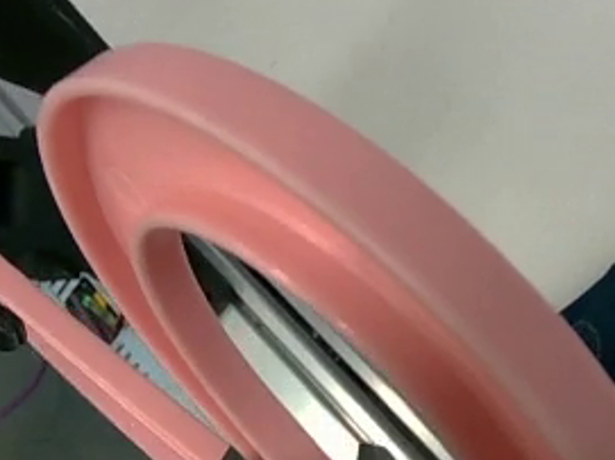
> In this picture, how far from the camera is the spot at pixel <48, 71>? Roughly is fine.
25 centimetres
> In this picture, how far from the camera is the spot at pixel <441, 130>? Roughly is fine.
58 centimetres
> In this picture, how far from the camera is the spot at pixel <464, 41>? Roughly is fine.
58 centimetres
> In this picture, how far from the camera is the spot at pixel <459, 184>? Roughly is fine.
56 centimetres
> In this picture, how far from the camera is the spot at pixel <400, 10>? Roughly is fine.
61 centimetres
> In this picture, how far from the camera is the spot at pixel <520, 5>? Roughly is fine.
57 centimetres
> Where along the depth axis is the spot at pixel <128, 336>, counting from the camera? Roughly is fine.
65 centimetres
